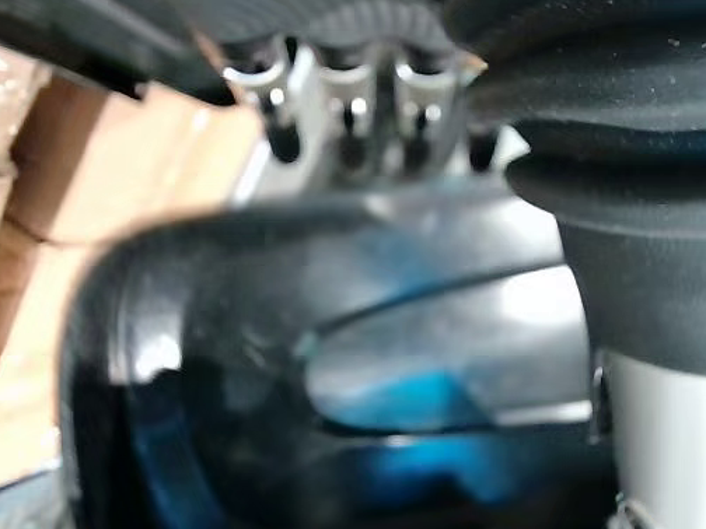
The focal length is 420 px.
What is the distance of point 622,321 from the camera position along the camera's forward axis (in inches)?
2.94

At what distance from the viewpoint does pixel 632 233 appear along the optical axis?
61mm

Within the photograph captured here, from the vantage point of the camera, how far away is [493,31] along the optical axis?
6.3cm

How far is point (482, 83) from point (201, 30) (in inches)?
3.00

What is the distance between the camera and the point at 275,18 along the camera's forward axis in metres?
0.096

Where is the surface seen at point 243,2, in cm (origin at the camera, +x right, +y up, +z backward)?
(-2.3, 5.5, -9.0)

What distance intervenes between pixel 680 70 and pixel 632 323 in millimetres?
44

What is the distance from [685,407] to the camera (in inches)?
2.90

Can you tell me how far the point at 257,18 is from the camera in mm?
97

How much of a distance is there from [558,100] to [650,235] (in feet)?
0.077

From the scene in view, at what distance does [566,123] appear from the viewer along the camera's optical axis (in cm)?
6.1

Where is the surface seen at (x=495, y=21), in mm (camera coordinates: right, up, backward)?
(21, 36, -62)

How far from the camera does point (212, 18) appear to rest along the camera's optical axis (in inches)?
3.87

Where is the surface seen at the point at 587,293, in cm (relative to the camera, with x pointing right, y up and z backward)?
(4.5, -0.5, -8.0)

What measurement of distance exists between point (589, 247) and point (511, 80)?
0.102 feet

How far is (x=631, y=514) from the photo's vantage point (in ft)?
0.475

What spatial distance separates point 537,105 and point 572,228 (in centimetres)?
2.4
